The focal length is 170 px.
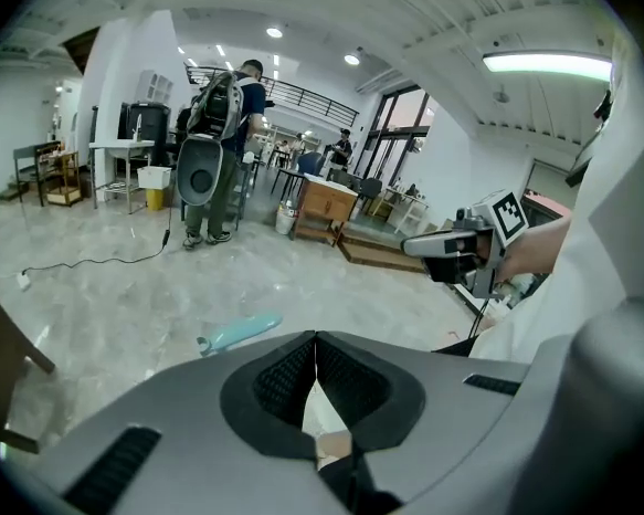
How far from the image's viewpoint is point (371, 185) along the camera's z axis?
10.297 feet

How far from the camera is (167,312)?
27.80 inches

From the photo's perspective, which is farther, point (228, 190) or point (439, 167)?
point (439, 167)

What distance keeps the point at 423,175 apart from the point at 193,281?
14.114ft

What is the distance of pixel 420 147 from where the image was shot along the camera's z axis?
3.466m

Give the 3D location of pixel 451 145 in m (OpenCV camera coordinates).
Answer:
(2.604, -2.196, 2.461)

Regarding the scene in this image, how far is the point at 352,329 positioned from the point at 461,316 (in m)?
1.795

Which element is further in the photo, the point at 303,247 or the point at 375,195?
the point at 375,195

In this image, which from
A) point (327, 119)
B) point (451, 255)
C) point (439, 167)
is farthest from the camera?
point (327, 119)

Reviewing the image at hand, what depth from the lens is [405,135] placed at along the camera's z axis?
3.771 m

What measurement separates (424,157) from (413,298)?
328.0 centimetres

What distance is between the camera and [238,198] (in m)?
1.863

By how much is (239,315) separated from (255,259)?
0.618 m

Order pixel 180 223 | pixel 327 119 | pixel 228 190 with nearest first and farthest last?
1. pixel 228 190
2. pixel 180 223
3. pixel 327 119

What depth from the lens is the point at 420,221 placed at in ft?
9.800

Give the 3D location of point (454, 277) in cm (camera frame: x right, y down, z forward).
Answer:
(22.4, 3.6, 24.2)

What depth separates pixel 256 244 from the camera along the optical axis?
1615 mm

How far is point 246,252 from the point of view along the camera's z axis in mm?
1454

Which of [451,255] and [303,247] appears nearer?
[451,255]

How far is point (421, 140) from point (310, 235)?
13.141 ft

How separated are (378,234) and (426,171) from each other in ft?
6.735

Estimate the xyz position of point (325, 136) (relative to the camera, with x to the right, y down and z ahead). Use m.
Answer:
(0.148, -4.016, 4.779)

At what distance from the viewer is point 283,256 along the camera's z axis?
5.291 feet
